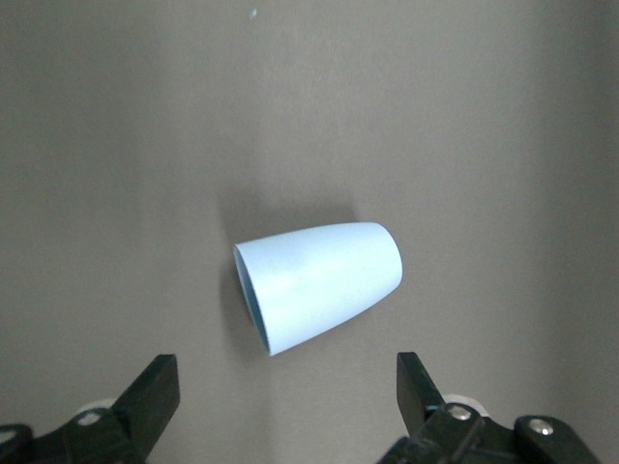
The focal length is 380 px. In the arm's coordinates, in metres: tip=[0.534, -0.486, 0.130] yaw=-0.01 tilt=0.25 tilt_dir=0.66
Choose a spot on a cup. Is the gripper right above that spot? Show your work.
Cup: at (308, 279)
Where the gripper would land: (275, 346)
Offset right in the image ≈ 0.021 m
Offset up in the image ≈ 0.039 m
Image right, in the arm's axes = (cos(yaw), sin(yaw)) = (cos(-0.01), sin(-0.01)) = (1.000, -0.010)
Image up, in the arm's axes = (-sin(yaw), cos(yaw)) = (0.010, 1.000)
Move = offset right · image right + offset up · image up = 0.021 · (1.000, -0.010) + 0.039 · (0.010, 1.000) = (0.021, 0.039) m
Goal = tip + move = (0.534, -0.486) + (0.021, 0.039) = (0.555, -0.447) m
Length of the move = √(0.021² + 0.039²) = 0.044 m
Lined up (within 0.02 m)? 0.044 ≥ 0.02, so no
